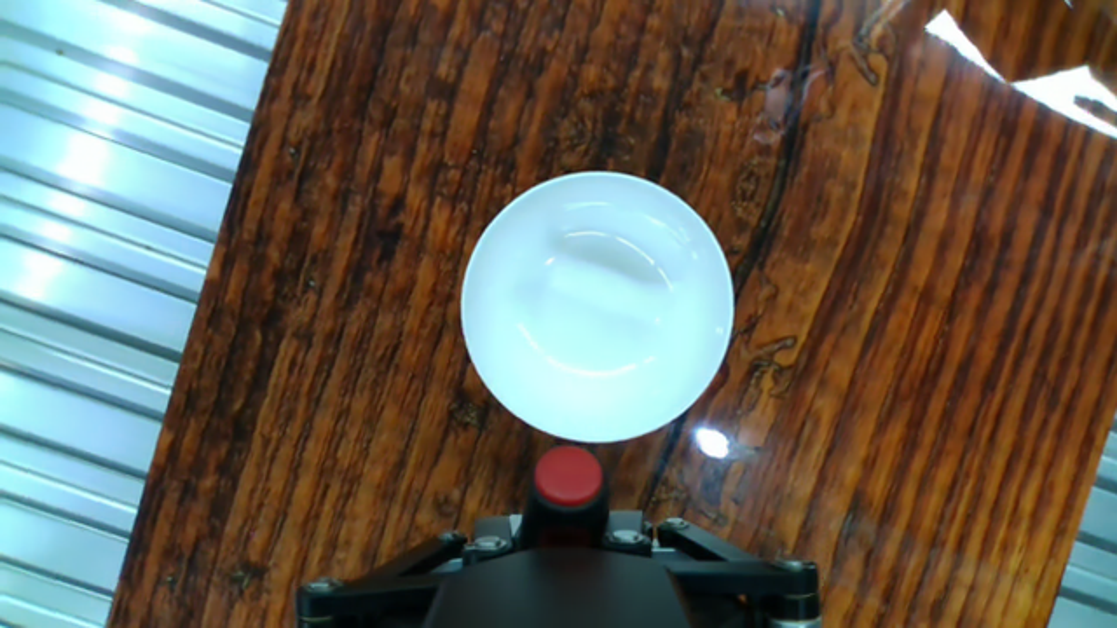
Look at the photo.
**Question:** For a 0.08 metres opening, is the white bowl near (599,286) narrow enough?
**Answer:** no

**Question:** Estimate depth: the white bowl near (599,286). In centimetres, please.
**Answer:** 50.9 centimetres

